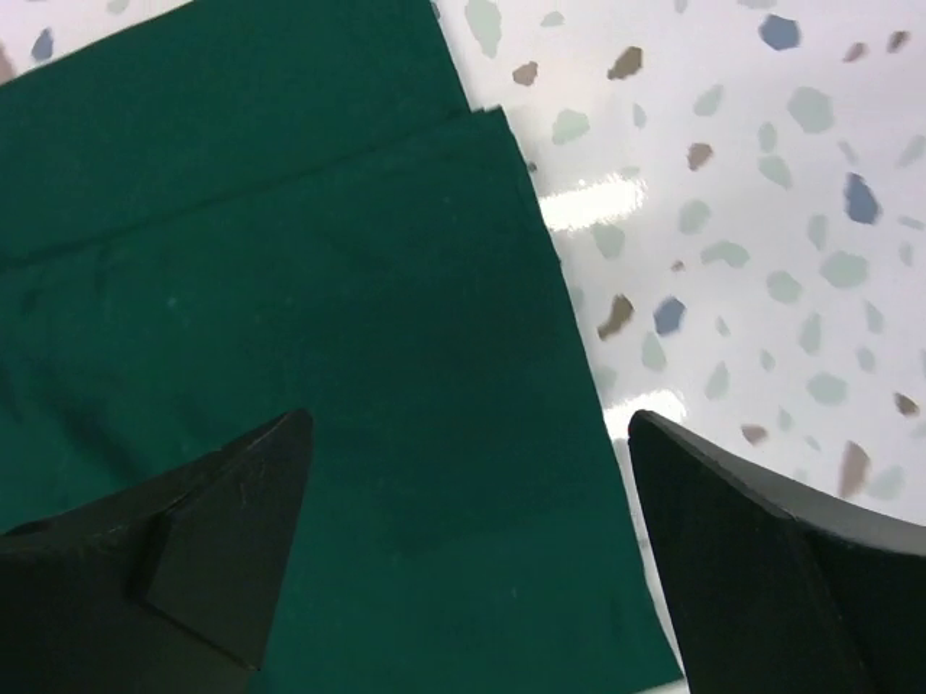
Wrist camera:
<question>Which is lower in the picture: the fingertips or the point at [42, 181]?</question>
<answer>The fingertips.</answer>
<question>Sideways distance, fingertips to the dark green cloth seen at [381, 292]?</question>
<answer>3.6 cm to the left.</answer>
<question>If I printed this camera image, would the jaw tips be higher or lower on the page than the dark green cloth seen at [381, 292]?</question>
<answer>Lower.</answer>
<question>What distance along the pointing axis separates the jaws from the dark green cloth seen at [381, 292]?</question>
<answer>~8.2 cm.</answer>
